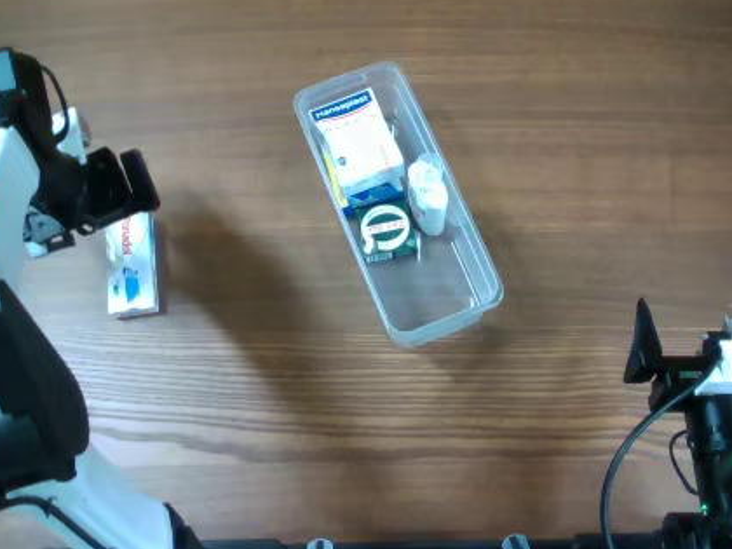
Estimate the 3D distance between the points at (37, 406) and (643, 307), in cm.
52.0
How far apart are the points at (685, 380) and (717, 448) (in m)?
0.06
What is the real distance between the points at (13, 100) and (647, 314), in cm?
56.4
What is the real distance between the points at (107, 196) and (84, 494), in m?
0.33
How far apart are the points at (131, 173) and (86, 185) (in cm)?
6.2
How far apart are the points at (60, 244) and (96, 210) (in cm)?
9.0
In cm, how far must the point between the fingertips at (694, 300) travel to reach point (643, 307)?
5.6
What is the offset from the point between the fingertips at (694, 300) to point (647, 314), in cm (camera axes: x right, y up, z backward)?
-5.2, -1.2, 2.4
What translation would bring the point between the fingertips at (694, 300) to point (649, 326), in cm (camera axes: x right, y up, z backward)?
-5.5, -2.3, 3.7
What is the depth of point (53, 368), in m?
0.49
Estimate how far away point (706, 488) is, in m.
0.66
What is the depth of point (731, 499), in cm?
62.5
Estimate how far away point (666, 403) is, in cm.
71.9
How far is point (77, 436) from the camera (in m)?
0.50
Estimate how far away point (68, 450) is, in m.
0.49
